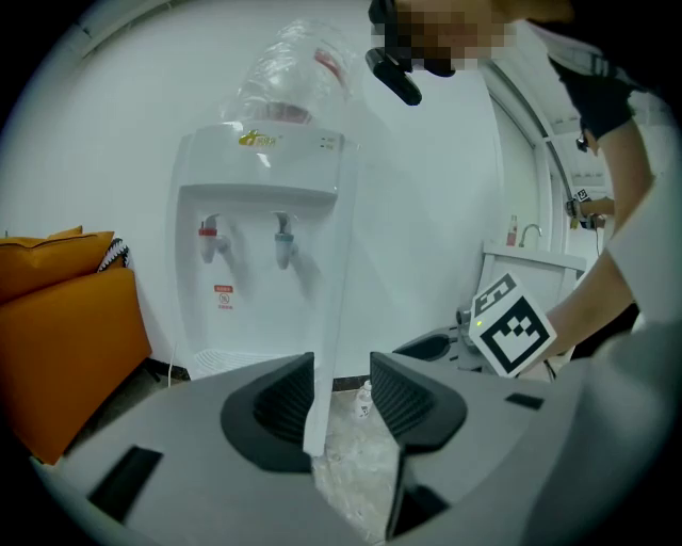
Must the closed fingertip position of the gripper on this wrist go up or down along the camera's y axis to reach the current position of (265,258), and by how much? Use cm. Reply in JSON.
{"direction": "up", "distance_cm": 7.8}

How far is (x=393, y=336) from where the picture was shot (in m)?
0.66

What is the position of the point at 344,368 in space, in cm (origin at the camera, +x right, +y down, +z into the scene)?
(0.8, 41.1, 64.1)

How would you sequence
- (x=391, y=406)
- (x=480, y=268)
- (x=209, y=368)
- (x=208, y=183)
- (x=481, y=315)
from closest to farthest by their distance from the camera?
(x=391, y=406)
(x=481, y=315)
(x=208, y=183)
(x=209, y=368)
(x=480, y=268)

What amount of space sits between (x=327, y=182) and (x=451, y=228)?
2.177ft

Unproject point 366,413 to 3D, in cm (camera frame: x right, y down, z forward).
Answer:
(8.4, 50.9, 47.7)

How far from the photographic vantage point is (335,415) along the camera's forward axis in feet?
1.78

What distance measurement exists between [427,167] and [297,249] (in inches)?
25.57

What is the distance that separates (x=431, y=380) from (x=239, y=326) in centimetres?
29.5

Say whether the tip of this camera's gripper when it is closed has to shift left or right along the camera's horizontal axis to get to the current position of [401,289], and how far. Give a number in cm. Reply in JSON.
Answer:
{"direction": "right", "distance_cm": 22.5}

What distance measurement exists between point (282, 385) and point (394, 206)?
60.4 centimetres

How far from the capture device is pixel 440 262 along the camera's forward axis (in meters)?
0.65

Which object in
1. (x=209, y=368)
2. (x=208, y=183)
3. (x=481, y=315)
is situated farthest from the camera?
(x=209, y=368)

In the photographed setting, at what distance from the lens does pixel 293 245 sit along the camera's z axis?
0.25 meters

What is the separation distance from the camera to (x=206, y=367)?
20.3 cm

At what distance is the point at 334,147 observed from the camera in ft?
0.64

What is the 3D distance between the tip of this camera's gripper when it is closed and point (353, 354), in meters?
0.60

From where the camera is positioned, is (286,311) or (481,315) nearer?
(481,315)

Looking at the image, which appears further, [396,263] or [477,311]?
[396,263]

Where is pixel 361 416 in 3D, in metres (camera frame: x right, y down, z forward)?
(0.071, 0.536, 0.486)

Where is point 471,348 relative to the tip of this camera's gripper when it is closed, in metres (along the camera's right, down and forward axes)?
(0.132, 0.027, 0.028)

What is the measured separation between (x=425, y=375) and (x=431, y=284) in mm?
683

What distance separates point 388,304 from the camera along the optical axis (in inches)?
24.41

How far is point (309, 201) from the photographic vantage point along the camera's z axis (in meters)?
0.22

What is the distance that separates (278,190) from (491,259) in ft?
3.17

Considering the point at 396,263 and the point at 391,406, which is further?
the point at 396,263

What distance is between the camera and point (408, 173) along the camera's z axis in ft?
1.74
